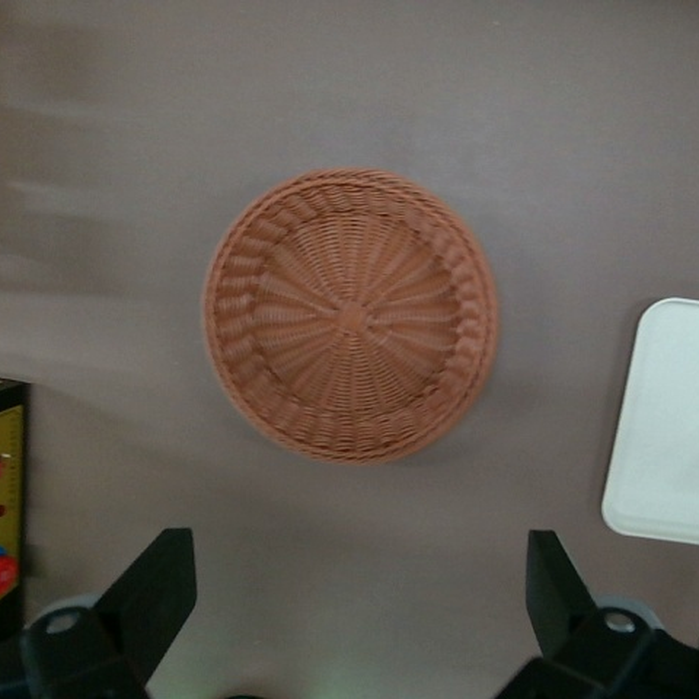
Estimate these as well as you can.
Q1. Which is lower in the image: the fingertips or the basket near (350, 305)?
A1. the fingertips

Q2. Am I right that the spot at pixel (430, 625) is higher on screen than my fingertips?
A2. no

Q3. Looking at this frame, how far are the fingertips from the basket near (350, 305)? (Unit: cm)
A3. approx 44.4 centimetres

